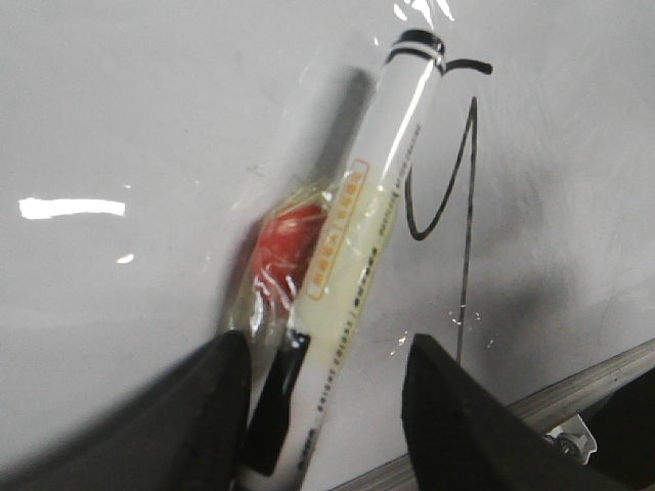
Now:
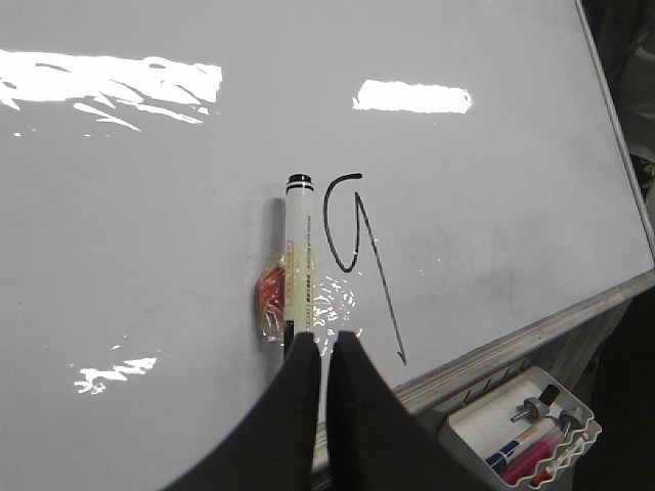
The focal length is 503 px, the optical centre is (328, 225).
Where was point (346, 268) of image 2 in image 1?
[419, 232]
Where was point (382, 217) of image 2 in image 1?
[497, 156]
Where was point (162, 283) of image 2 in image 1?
[26, 175]
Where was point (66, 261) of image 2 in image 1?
out of view
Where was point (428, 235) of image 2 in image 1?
[545, 205]
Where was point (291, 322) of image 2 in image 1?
[303, 338]
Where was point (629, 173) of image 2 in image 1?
out of view
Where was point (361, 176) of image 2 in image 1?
[491, 70]
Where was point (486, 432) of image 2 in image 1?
hidden
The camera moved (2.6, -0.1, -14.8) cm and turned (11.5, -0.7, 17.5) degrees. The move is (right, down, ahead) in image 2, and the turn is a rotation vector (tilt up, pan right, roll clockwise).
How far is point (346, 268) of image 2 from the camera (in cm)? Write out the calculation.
Same point in image 1: (419, 232)
Lens distortion: small
Corrected for the turn = (419, 232) rotated by (-11.5, 0.7, -17.5) degrees = (440, 304)
Parallax in x = 440 - 346 = 94 px
Pixels from centre = 440 - 328 = 112 px
Depth = (focal length × move right - pixels from centre × move ahead) / parallax = (503 × 2.6 - 112 × (-14.8)) / 94 = (1307.8 - (-1657.6)) / 94 = 2965.4 / 94 = 31.5 cm
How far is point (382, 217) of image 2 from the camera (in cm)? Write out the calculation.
Same point in image 1: (497, 156)
Lens distortion: small
Corrected for the turn = (497, 156) rotated by (-11.5, 0.7, -17.5) degrees = (488, 208)
Parallax in x = 488 - 382 = 106 px
Pixels from centre = 488 - 328 = 160 px
Depth = (focal length × move right - pixels from centre × move ahead) / parallax = (503 × 2.6 - 160 × (-14.8)) / 106 = (1307.8 - (-2368)) / 106 = 3675.8 / 106 = 34.7 cm
